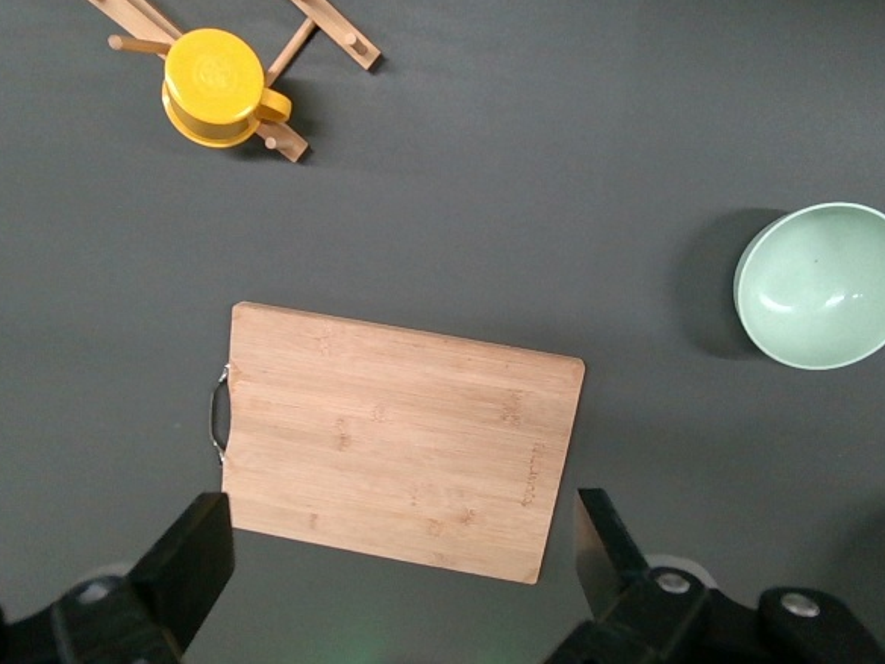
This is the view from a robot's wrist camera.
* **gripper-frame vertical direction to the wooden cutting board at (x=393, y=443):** down
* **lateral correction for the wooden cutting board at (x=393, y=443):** left
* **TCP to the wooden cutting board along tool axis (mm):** 394
